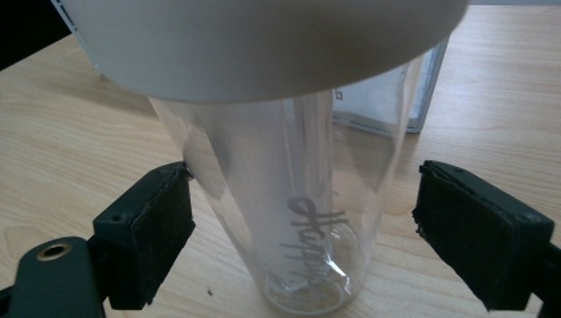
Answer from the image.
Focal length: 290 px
Input: Relative to the camera, is point 401,184 nearer than point 483,85?
Output: Yep.
Input: More than 200mm between the camera and point 274,298?
Output: Nope.
Input: Find the distance between point 413,143 and the camera. I need it in millimetres.
Output: Around 231mm.
Input: dist point 274,298 to point 401,184 (millimetres)?
Output: Around 120mm.
